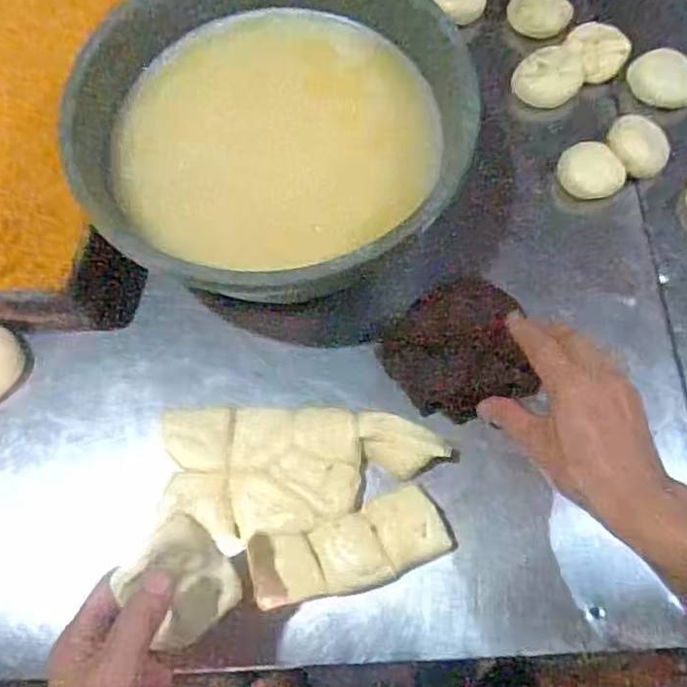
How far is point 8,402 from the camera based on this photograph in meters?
0.532

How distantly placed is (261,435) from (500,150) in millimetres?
327

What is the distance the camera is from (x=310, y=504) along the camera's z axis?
0.481 metres

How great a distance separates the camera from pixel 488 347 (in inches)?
19.24

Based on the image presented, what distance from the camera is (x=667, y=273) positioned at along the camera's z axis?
22.18 inches

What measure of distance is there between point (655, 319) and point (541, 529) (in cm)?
19.3

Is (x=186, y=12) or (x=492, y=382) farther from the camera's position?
(x=186, y=12)

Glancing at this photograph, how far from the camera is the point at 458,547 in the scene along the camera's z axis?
19.19 inches

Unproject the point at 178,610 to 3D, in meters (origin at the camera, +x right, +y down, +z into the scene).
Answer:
(-0.097, 0.156, 0.396)

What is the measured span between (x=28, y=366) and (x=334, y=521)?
0.273m

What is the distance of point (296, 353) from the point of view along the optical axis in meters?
0.537

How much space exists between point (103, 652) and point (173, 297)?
0.263 meters

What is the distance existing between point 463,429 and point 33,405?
0.335 meters

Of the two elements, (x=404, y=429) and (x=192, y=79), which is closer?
(x=404, y=429)

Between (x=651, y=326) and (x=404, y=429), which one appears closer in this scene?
(x=404, y=429)

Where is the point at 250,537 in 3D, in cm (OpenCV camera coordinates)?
(-6.6, 13.7, 48.0)

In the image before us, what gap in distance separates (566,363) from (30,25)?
56.8 cm

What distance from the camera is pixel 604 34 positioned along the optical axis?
0.624 meters

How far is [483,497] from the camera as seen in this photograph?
0.498 m

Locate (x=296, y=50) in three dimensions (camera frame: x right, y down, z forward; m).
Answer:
(-0.039, -0.246, 0.574)

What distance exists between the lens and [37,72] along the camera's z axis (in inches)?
24.20
